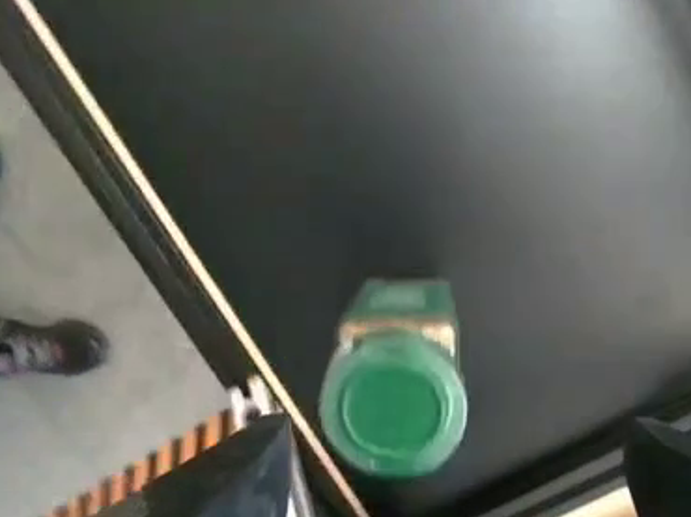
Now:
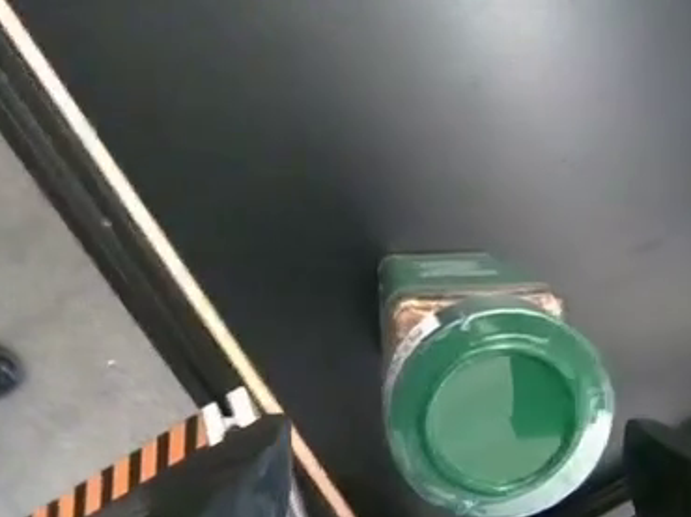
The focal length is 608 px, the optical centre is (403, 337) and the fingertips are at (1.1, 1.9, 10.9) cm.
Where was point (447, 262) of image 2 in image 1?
[404, 289]
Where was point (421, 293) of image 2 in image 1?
[355, 322]
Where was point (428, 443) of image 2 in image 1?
[345, 424]
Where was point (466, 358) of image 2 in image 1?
[364, 373]
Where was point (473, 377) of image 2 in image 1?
[368, 386]
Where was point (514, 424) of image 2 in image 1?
[399, 415]
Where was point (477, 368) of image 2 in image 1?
[371, 380]
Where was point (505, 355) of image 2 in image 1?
[390, 371]
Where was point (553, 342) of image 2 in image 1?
[427, 364]
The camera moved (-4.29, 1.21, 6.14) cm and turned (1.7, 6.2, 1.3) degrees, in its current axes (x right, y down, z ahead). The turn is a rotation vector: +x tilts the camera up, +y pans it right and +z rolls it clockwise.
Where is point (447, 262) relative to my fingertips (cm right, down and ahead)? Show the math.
Same point in image 1: (404, 289)
Lens distortion: small
Without the rotation = (404, 289) rotated by (-1.7, -6.2, -1.3) degrees = (337, 308)
Disparity in x = 337 − 447 = -110 px
Pixels from centre = 337 − 403 = -66 px
Depth = (focal length × move right − pixels from centre × move ahead) ÷ disparity = (608 × (-4.29) − (-66) × 6.14) ÷ (-110) = (-2608.32 − (-405.24)) ÷ (-110) = -2203.08 ÷ (-110) = 20.0 cm
Right of the camera = (x − centre x) × depth ÷ focal length = (447 − 403) × 20.0 ÷ 608 = 1.4 cm
Down from the camera = (y − centre y) × depth ÷ focal length = (262 − 337) × 20.0 ÷ 608 = -2.5 cm
Offset = (right, down, depth) − fingertips = (1.4, -2.5, 20.0) − (1.1, 1.9, 10.9) = (0.3, -4.4, 9.1) cm
Between the fingers? no
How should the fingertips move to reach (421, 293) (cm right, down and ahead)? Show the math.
Same point in image 1: (355, 322)
Lens distortion: small
Without the rotation = (355, 322) rotated by (-1.7, -6.2, -1.3) degrees = (288, 342)
Disparity in x = 288 − 421 = -133 px
Pixels from centre = 288 − 403 = -115 px
Depth = (focal length × move right − pixels from centre × move ahead) ÷ disparity = (608 × (-4.29) − (-115) × 6.14) ÷ (-133) = (-2608.32 − (-706.1)) ÷ (-133) = -1902.22 ÷ (-133) = 14.3 cm
Right of the camera = (x − centre x) × depth ÷ focal length = (421 − 403) × 14.3 ÷ 608 = 0.4 cm
Down from the camera = (y − centre y) × depth ÷ focal length = (293 − 337) × 14.3 ÷ 608 = -1.0 cm
Offset = (right, down, depth) − fingertips = (0.4, -1.0, 14.3) − (1.1, 1.9, 10.9) = (-0.7, -2.9, 3.4) cm
Between the fingers? no
